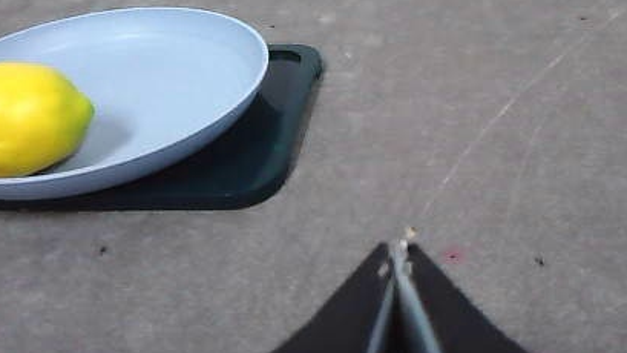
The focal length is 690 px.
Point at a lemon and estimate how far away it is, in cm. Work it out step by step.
Pixel: (2, 120)
Endpoints: (4, 63), (4, 175)
Apparent size = 175 - 63 = 112 px
Physical size ~ 5.5 cm
Distance from the camera = focal length * physical size / apparent size = 690 * 5.5 / 112 = 33.9 cm
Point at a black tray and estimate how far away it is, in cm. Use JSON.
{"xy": [242, 166], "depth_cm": 35.5}
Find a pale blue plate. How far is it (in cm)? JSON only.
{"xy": [167, 75], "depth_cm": 43.0}
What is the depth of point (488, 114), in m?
0.397
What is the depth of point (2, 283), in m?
0.304
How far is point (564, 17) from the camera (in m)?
0.500
